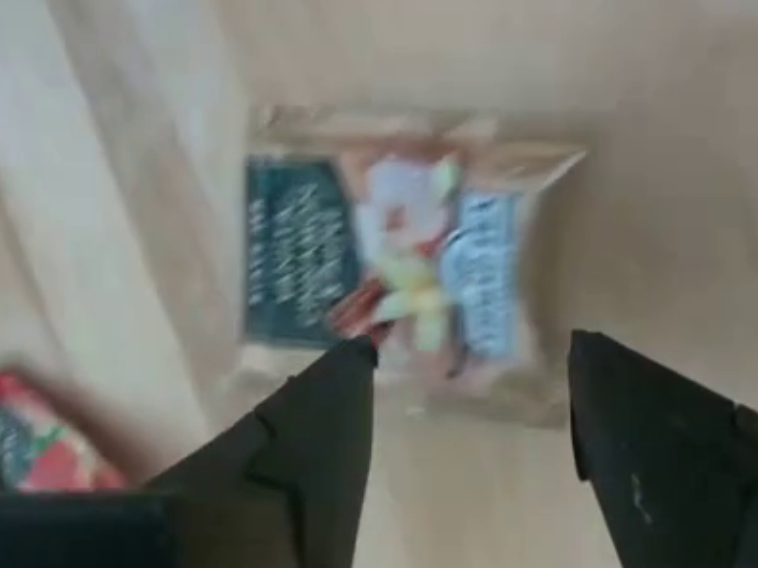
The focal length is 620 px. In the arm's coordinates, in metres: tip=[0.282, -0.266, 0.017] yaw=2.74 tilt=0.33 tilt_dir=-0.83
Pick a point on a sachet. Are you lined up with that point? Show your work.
Sachet: pixel (406, 255)
Going straight down, the gripper lands at: (478, 326)
Offset right in the image ~ -0.015 m
Offset up in the image ~ 0.013 m
Image right, in the arm's axes = (cos(yaw), sin(yaw)) = (cos(2.74), sin(2.74)) = (-0.920, 0.391)
Image up, in the arm's axes = (-sin(yaw), cos(yaw)) = (-0.391, -0.920)
Move = offset right * image right + offset up * image up = -0.015 * (-0.920, 0.391) + 0.013 * (-0.391, -0.920) = (0.009, -0.018) m
Target = tip + move = (0.282, -0.266) + (0.009, -0.018) = (0.291, -0.284) m
Distance to move = sqrt(0.009**2 + (-0.018)**2) = 0.02012 m
Lined up (within 0.02 m)? 0.02012 >= 0.02, so no
